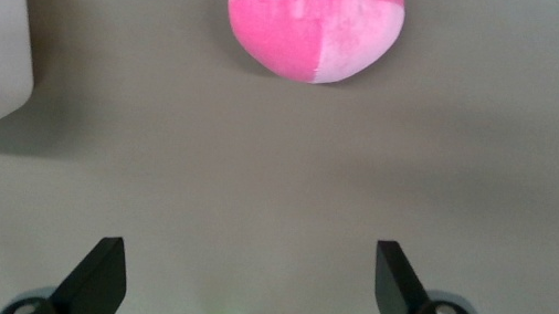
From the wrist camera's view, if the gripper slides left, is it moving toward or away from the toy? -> away from
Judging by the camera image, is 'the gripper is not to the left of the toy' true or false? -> false
